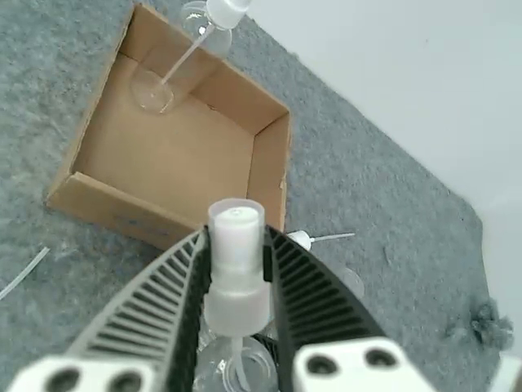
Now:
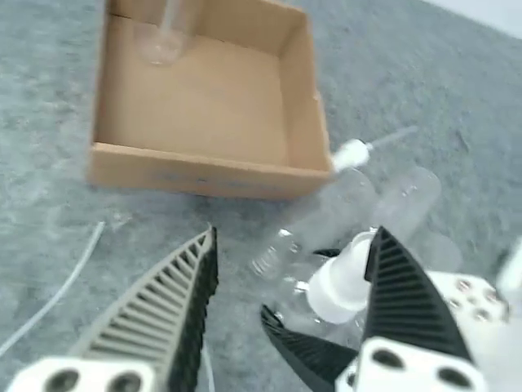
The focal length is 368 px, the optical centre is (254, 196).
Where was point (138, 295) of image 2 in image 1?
on the gripper
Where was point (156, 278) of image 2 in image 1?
on the gripper
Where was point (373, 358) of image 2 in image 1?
on the gripper
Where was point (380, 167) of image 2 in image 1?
hidden
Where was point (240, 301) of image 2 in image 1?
hidden
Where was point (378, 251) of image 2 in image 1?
on the gripper
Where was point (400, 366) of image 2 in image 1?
on the gripper
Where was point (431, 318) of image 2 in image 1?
on the gripper
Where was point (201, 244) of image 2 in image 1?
on the gripper
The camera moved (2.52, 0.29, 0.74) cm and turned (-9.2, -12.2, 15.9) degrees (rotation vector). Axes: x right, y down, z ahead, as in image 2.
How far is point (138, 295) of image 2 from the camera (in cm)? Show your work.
Same point in image 1: it moves with the camera, so can't triangulate
Estimated depth: about 10.0 cm
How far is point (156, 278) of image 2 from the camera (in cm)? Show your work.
Same point in image 1: it moves with the camera, so can't triangulate
Estimated depth: about 10.7 cm
